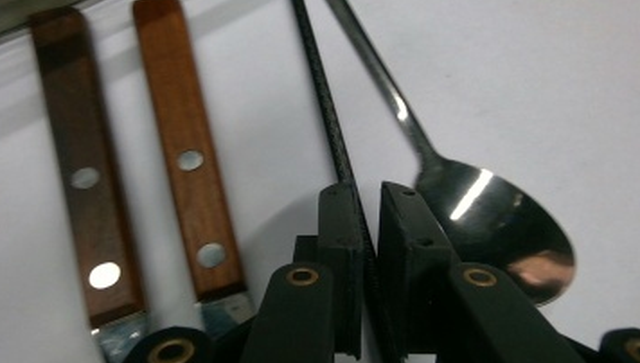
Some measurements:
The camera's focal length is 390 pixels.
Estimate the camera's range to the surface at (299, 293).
65 mm
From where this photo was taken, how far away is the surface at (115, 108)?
124 mm
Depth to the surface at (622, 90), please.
144 mm
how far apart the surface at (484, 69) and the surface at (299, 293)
118 mm
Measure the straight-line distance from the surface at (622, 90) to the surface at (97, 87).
183 mm
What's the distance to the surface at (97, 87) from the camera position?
118 mm
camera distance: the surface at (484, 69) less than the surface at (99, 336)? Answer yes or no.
No
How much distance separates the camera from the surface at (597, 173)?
129 mm
